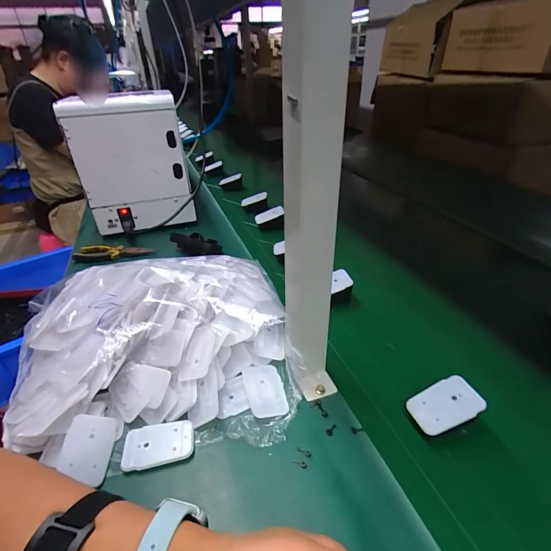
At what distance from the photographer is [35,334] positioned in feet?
1.407

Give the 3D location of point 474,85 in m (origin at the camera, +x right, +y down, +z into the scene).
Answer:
(0.741, -0.706, 1.250)

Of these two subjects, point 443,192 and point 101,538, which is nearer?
point 101,538

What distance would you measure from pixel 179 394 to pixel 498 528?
330 mm

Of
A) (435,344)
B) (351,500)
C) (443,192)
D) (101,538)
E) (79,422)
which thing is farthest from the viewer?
(443,192)

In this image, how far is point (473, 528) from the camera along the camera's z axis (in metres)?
0.294

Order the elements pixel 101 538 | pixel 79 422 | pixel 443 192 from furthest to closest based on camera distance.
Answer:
pixel 443 192 → pixel 79 422 → pixel 101 538

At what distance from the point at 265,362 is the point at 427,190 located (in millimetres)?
1516

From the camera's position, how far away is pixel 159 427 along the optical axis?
14.03 inches

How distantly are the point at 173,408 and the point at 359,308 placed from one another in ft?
1.025

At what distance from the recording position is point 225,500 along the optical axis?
1.005ft

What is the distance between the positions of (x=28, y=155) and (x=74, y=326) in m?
1.207

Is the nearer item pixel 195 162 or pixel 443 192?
pixel 195 162

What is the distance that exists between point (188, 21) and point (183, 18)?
0.85 inches

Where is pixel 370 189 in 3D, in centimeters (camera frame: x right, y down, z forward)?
(46.2, -42.1, 163.5)

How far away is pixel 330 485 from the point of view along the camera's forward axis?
31.0cm

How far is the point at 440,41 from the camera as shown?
1532 mm

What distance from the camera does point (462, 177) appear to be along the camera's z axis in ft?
4.899

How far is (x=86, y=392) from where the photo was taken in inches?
14.37

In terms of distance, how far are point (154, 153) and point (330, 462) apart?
682mm

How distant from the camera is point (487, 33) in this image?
1.120m

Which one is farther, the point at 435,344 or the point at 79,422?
the point at 435,344

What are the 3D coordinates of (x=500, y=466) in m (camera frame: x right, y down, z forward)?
(0.226, 0.193, 0.338)
